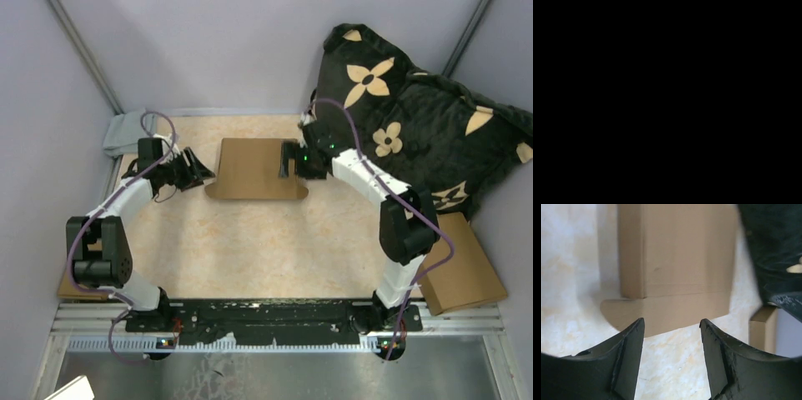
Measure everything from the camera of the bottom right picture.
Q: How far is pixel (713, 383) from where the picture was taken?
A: 0.106 meters from the camera.
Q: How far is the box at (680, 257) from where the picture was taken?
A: 0.253 meters from the camera.
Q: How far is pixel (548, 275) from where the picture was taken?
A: 0.189 meters from the camera.
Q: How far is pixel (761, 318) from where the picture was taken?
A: 0.669 meters from the camera.
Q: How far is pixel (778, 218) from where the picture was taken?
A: 0.397 meters from the camera.
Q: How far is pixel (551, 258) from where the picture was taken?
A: 0.189 meters from the camera.
